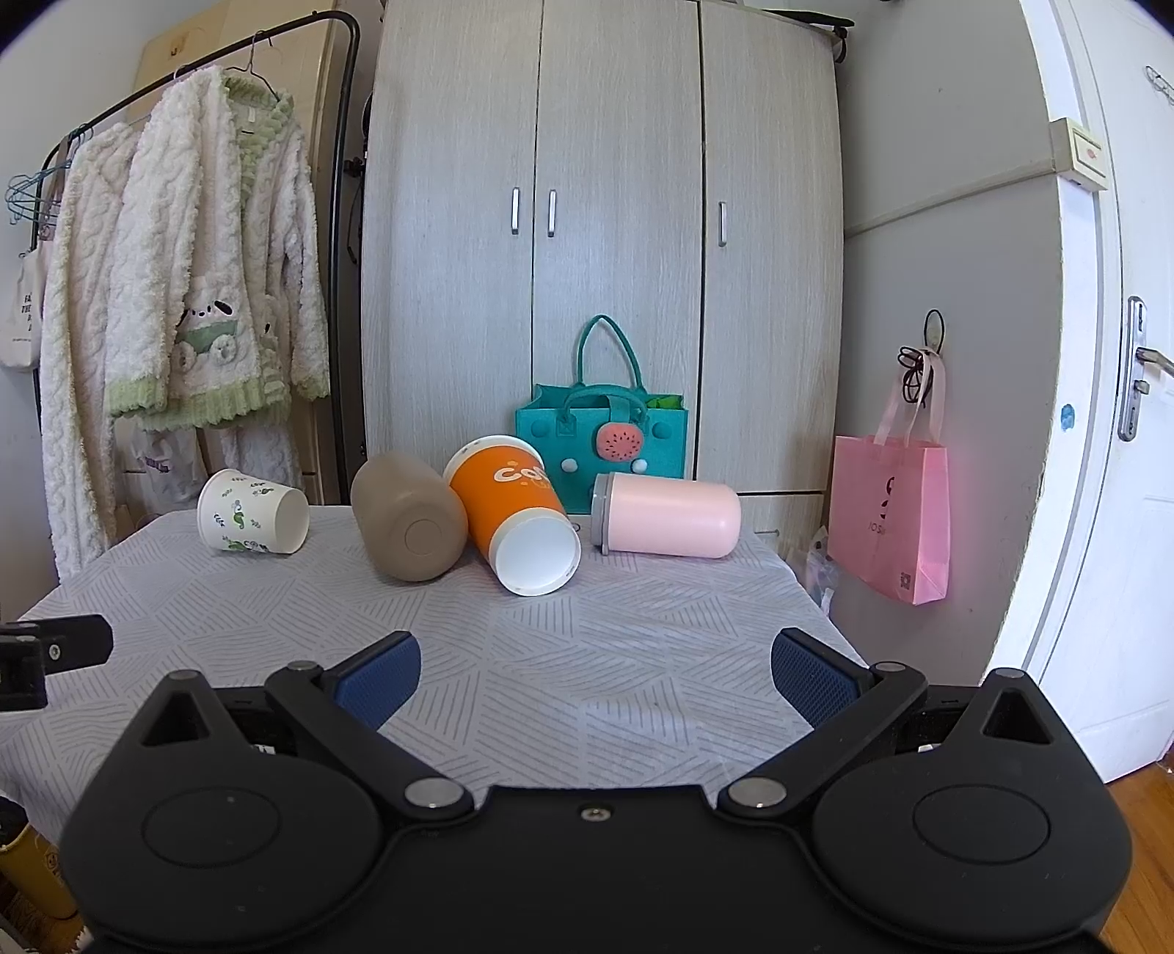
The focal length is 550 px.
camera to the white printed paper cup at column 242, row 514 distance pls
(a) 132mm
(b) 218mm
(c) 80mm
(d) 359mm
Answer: d
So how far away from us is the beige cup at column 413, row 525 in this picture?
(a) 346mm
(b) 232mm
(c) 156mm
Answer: a
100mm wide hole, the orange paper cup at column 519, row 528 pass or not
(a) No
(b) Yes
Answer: b
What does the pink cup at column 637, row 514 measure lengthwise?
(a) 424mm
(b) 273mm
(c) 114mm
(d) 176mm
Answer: c
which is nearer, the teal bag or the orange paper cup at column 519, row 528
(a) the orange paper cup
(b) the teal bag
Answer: a
